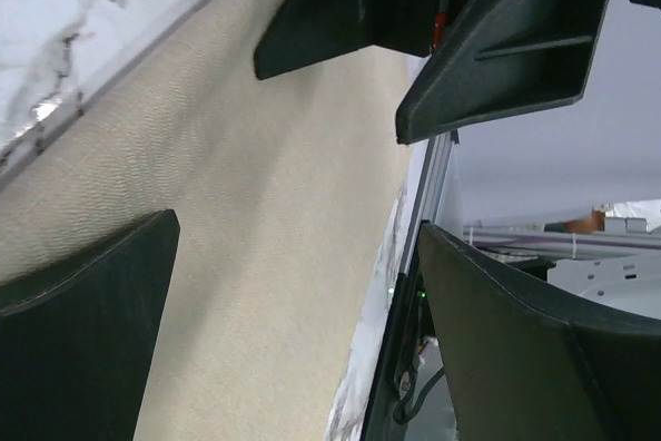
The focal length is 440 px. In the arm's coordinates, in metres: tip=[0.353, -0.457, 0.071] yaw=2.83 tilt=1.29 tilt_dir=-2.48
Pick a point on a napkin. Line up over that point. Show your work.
Napkin: pixel (235, 207)
Where the gripper would land: (193, 229)
Error right in the picture: about 0.027 m
Error up in the picture: about 0.009 m
Picture right, in the arm's axes = (cos(yaw), sin(yaw)) = (cos(2.83), sin(2.83)) = (-0.952, 0.307)
Picture up, in the arm's axes = (-sin(yaw), cos(yaw)) = (-0.307, -0.952)
Move = error right * picture right + error up * picture up = 0.027 * (-0.952, 0.307) + 0.009 * (-0.307, -0.952) = (-0.028, 0.000) m
Target = tip + move = (0.353, -0.457) + (-0.028, 0.000) = (0.325, -0.457) m
Distance to move = sqrt((-0.028)^2 + 0.000^2) = 0.028 m
Lined up already (within 0.02 m)? 0.028 >= 0.02, so no
